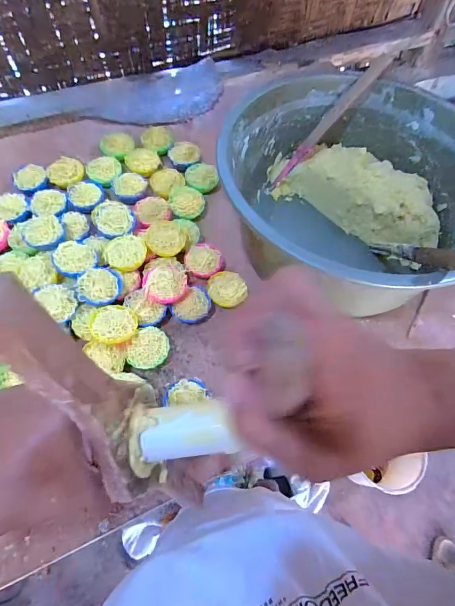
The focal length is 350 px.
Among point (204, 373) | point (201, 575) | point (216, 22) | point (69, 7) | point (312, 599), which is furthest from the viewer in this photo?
point (216, 22)

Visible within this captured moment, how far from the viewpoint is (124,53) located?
0.806 meters

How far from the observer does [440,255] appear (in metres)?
0.401

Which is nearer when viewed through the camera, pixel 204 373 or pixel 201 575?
pixel 201 575

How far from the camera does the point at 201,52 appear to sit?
2.792 ft

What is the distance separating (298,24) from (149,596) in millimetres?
1130

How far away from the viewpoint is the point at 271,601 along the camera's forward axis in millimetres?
233

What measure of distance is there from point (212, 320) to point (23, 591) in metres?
1.105

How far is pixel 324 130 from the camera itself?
0.616 meters

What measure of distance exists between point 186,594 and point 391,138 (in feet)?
2.283

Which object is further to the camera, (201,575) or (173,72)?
(173,72)

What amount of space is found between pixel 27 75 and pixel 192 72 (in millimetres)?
355

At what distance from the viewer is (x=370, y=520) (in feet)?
3.805

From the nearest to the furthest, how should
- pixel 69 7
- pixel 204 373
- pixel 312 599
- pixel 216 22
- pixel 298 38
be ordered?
1. pixel 312 599
2. pixel 204 373
3. pixel 69 7
4. pixel 216 22
5. pixel 298 38

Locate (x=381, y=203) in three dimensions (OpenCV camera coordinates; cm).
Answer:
(25.0, -16.0, 56.2)

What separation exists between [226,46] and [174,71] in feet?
0.485

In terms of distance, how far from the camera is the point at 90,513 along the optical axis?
0.405 metres

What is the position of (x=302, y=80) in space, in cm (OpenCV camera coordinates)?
(12.1, -35.3, 56.3)

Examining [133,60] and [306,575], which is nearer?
[306,575]

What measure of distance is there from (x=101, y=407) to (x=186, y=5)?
0.893 metres

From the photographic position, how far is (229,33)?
2.761 ft

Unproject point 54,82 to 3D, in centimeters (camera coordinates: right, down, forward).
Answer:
(-38.0, -48.6, 80.5)

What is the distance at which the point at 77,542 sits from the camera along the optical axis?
0.399 meters
